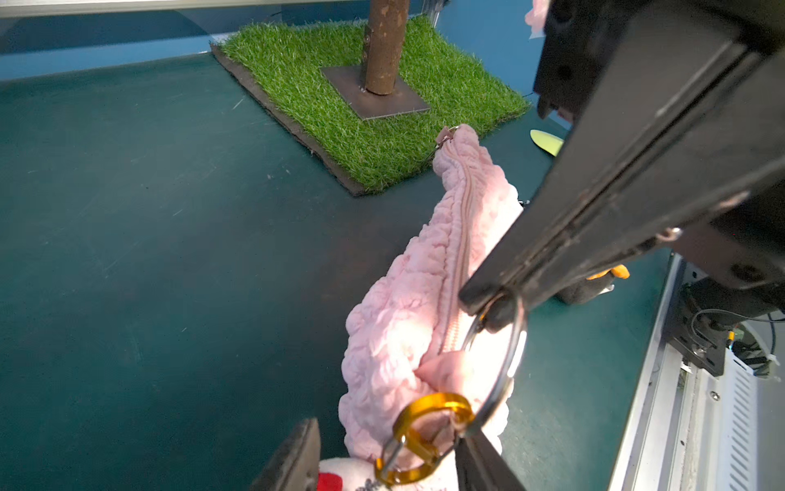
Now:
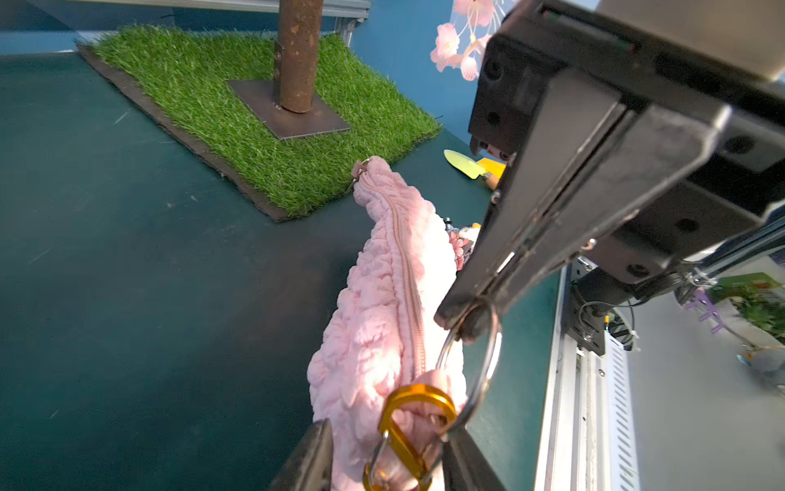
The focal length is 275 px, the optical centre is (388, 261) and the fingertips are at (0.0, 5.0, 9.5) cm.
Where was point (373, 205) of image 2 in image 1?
[449, 174]
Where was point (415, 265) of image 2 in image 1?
[475, 243]
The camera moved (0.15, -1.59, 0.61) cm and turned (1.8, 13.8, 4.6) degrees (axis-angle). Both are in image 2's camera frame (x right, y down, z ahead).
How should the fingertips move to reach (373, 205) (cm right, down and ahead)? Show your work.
Same point in image 1: (449, 174)
Lens distortion: small, but non-square pixels can throw off triangulation
Estimated depth: about 22.5 cm
Right of the camera: about -1.2 cm
Down from the camera: about -4.3 cm
Offset = (right, down, depth) - fingertips = (-1.2, -4.3, 22.5) - (0.0, 5.0, 9.5) = (-1.2, -9.3, 13.0) cm
Between the fingers? no
